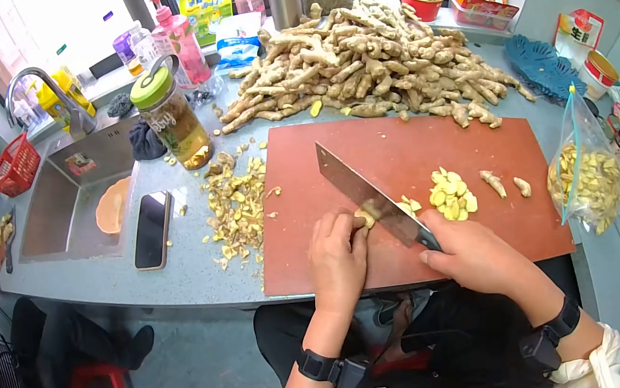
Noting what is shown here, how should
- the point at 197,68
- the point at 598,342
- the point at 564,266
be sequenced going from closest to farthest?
the point at 598,342, the point at 564,266, the point at 197,68

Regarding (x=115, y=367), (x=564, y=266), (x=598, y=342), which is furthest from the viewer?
(x=115, y=367)

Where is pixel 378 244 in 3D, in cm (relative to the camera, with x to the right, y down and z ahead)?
(9.9, 7.3, 40.5)

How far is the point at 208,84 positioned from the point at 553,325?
78.0 centimetres

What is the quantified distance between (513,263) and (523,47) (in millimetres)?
733

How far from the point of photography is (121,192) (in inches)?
30.13

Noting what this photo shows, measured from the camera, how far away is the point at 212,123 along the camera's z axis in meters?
0.580

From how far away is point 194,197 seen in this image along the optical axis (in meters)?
0.499

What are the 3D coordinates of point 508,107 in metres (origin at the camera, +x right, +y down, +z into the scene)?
(0.429, -0.201, 0.506)

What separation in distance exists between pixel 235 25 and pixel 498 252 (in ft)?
2.449

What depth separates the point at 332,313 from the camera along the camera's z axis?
0.341m

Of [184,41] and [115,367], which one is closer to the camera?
[184,41]

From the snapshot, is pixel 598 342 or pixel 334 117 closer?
pixel 598 342

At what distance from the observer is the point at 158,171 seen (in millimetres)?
545

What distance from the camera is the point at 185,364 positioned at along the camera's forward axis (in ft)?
3.558

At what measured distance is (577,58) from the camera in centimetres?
48.6

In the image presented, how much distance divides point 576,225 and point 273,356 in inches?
27.52

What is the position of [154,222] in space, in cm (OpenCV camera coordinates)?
(-29.7, 4.8, 48.8)

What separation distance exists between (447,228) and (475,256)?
4.5cm

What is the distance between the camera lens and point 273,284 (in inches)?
15.89

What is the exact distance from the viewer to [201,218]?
47.9 centimetres

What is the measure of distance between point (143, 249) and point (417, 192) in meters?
0.490
